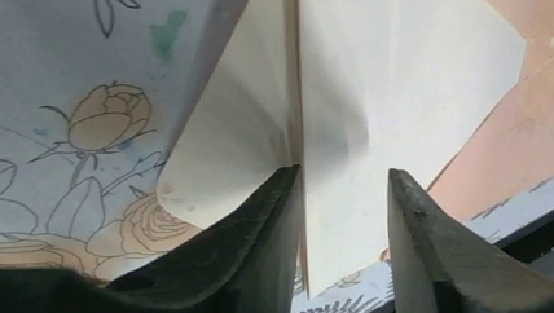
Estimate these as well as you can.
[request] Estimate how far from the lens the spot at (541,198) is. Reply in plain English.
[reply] It's roughly 24.6cm from the lens.
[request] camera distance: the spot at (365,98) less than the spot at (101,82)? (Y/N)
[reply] N.
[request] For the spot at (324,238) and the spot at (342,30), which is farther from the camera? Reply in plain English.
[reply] Probably the spot at (324,238).
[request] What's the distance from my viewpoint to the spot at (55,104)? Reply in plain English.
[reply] 11.8cm from the camera.
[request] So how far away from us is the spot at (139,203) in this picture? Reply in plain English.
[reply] 14.7cm, roughly.
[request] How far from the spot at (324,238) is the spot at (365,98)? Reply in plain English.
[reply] Straight line: 5.6cm.
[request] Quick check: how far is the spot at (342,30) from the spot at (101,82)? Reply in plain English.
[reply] It's about 5.4cm.
